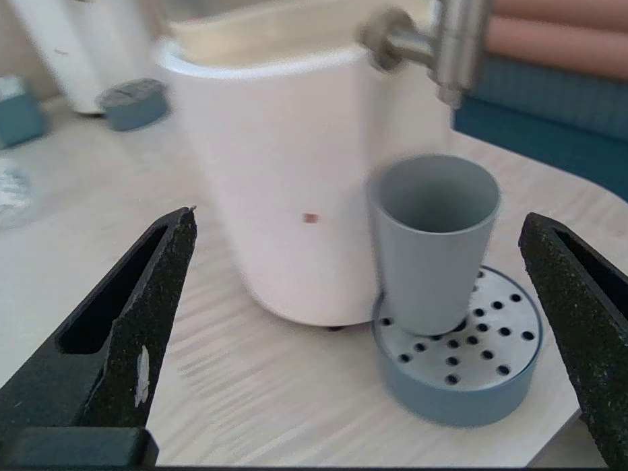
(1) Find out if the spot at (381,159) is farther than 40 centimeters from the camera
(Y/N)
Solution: N
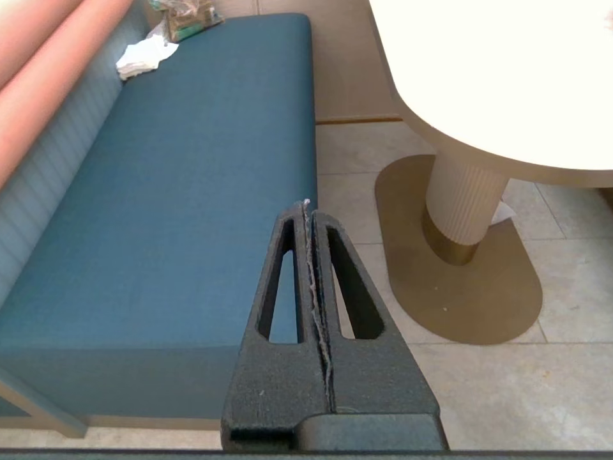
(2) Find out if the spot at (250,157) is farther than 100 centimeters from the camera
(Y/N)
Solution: N
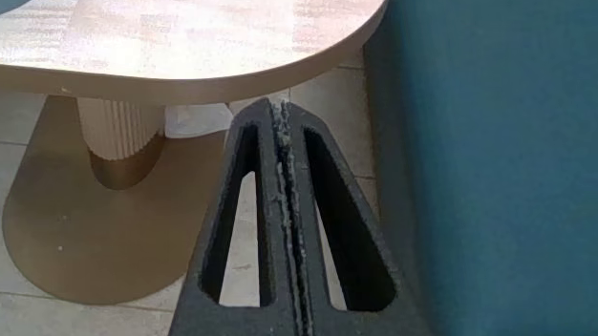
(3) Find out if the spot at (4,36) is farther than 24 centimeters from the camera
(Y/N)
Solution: Y
